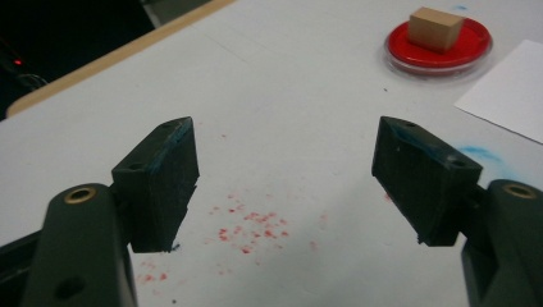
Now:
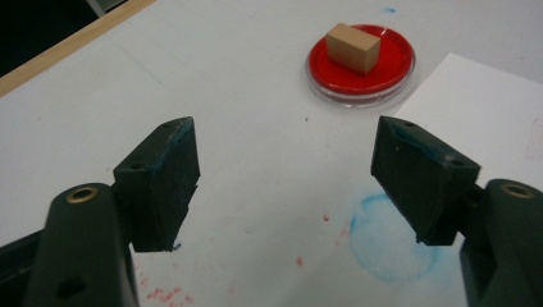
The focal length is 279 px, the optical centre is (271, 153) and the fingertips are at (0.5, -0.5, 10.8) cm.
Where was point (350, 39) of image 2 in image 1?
[433, 18]
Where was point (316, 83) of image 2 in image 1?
[395, 59]
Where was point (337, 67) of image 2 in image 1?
[415, 46]
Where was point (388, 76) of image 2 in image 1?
[466, 54]
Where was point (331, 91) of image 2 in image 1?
[409, 65]
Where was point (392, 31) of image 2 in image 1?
[469, 19]
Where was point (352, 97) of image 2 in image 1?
[430, 71]
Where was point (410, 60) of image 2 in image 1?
[487, 42]
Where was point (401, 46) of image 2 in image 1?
[478, 31]
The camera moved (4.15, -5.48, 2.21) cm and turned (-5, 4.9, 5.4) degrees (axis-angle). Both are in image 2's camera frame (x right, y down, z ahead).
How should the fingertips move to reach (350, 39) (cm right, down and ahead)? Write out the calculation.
Match in image 1: (433, 18)
Lens distortion: small
Corrected for the turn = (433, 18) rotated by (5, -4.9, -5.4) degrees = (395, -21)
Shift in y = -21 - 39 = -60 px
Pixels from centre = -21 - 153 = -174 px
Depth = (focal length * move down - pixels from centre * move ahead) / shift = (279 * (-5.48) - (-174) * 2.21) / (-60) = (-1528.92 - (-384.54)) / (-60) = -1144.38 / (-60) = 19.1 cm
Right of the camera = (x - centre x) * depth / focal length = (350 - 271) * 19.1 / 279 = 5.4 cm
Down from the camera = (y - centre y) * depth / focal length = (39 - 153) * 19.1 / 279 = -7.8 cm
From the fingertips = (right, down, depth) - fingertips = (5.4, -7.8, 19.1) - (0.5, -0.5, 10.8) = (4.9, -7.3, 8.3) cm
Would closing now pinch that exact spot? no
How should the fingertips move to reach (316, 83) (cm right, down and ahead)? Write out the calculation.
Match in image 1: (395, 59)
Lens distortion: small
Corrected for the turn = (395, 59) rotated by (5, -4.9, -5.4) degrees = (361, 24)
Shift in y = 24 - 83 = -59 px
Pixels from centre = 24 - 153 = -129 px
Depth = (focal length * move down - pixels from centre * move ahead) / shift = (279 * (-5.48) - (-129) * 2.21) / (-59) = (-1528.92 - (-285.09)) / (-59) = -1243.83 / (-59) = 21.1 cm
Right of the camera = (x - centre x) * depth / focal length = (316 - 271) * 21.1 / 279 = 3.4 cm
Down from the camera = (y - centre y) * depth / focal length = (83 - 153) * 21.1 / 279 = -5.3 cm
From the fingertips = (right, down, depth) - fingertips = (3.4, -5.3, 21.1) - (0.5, -0.5, 10.8) = (2.9, -4.8, 10.3) cm
Would closing now pinch that exact spot? no
